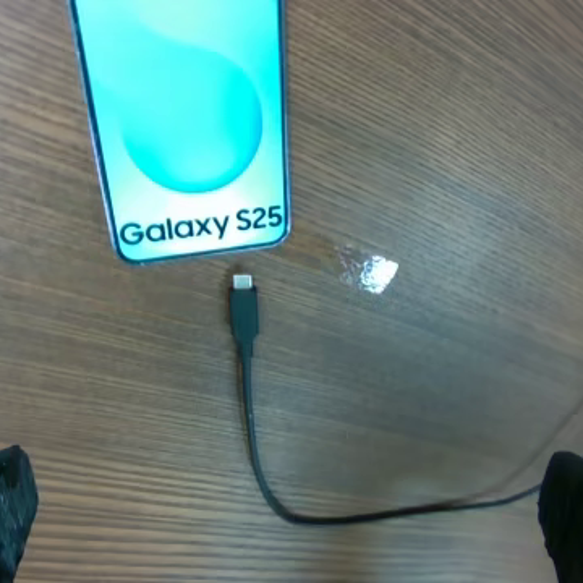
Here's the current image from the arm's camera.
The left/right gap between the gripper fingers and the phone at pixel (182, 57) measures 0.038m left.
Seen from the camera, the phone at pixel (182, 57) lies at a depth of 0.179m.
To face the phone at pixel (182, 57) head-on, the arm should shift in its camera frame up.
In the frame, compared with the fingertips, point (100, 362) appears higher.
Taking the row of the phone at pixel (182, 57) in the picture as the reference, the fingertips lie below it.
